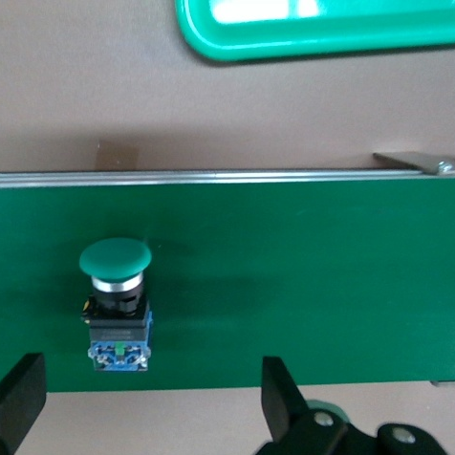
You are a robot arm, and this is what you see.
Keeping the camera still, which direction would the green button at 117,259 have to move to be centred left-to-right in the image? Answer left or right.
right
The bright metal rail at 161,176 remains still. In the picture, must the green button at 117,259 travel down or up to get to it?
up
Does moving the gripper forward 6 cm result in the fingertips passing the green button at 117,259? Reply YES or NO.
YES
